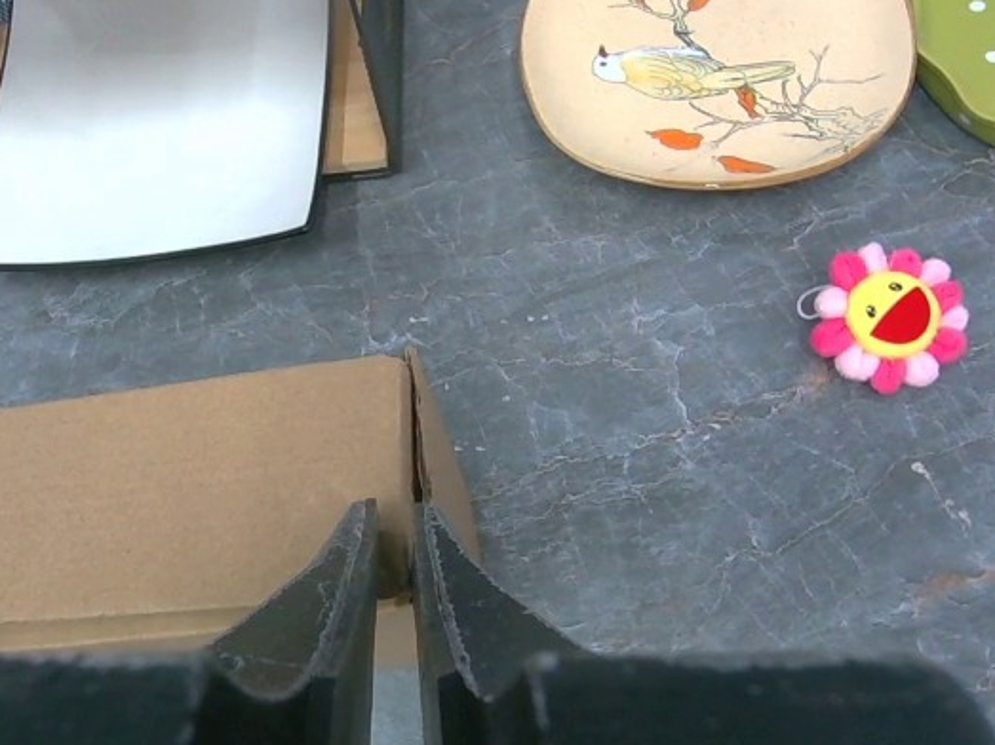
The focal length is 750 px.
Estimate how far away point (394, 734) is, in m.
0.32
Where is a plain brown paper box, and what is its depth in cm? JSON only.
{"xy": [132, 519], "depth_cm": 16.2}
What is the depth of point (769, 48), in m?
0.40
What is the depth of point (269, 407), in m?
0.17
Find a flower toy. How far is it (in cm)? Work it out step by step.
Location: (893, 316)
Endpoints: (821, 286), (965, 351)
Span in pixels = √((965 - 821)² + (351 - 286)²) = 158 px
True span ≈ 6.8 cm
Distance = focal length × true span / span in pixels = 750 × 6.8 / 158 = 32.3 cm
